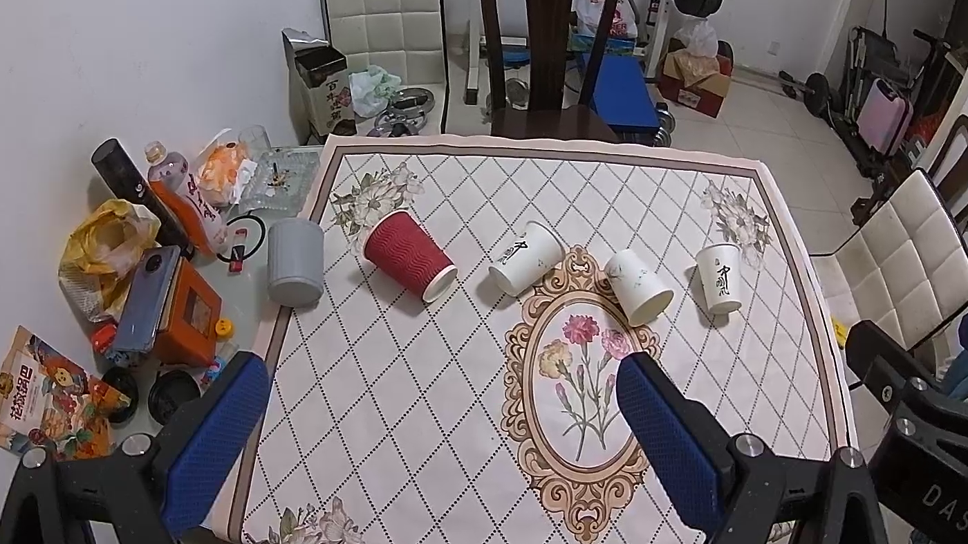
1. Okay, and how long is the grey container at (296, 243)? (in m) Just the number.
0.126
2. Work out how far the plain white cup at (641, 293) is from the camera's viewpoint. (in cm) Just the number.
49.7
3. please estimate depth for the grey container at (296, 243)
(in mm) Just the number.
565
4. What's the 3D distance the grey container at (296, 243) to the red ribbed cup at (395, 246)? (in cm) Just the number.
14.1
